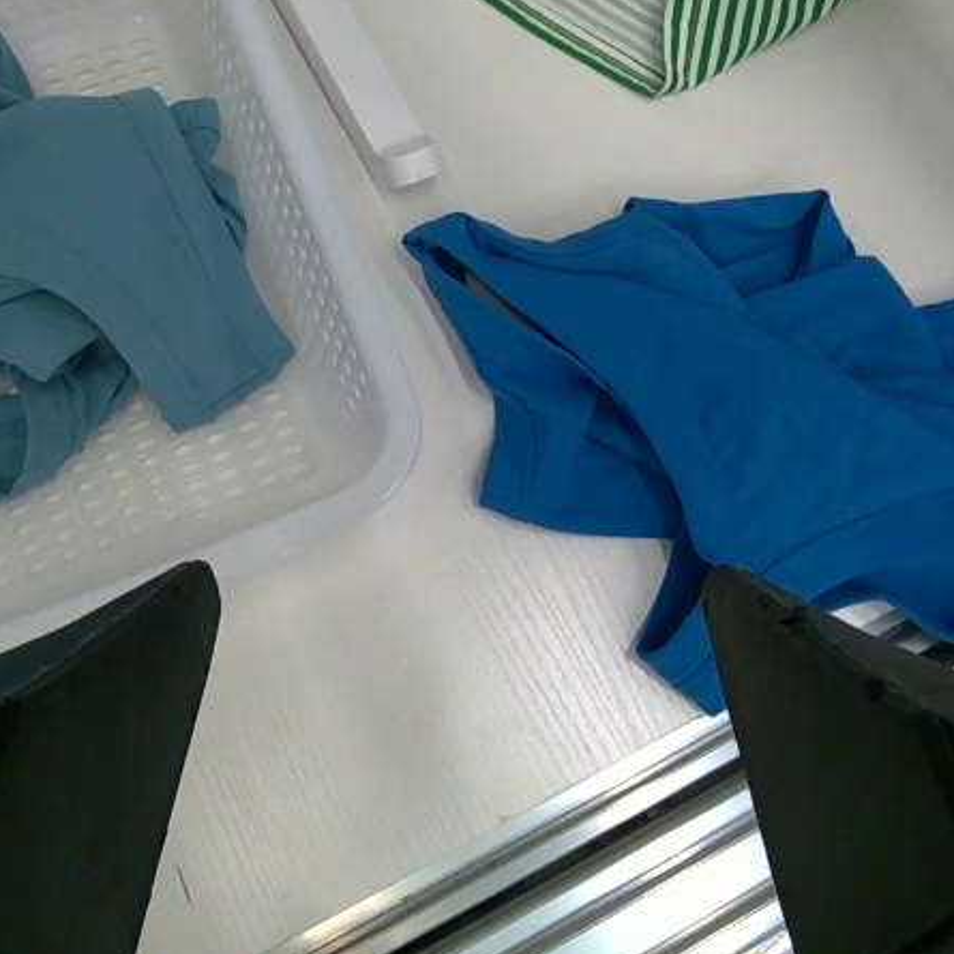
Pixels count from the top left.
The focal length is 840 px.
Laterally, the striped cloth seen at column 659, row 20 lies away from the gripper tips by 0.100 m to the right.
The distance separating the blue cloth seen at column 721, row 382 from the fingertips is 0.264 m.
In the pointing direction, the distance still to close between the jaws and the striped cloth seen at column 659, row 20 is 0.417 m.
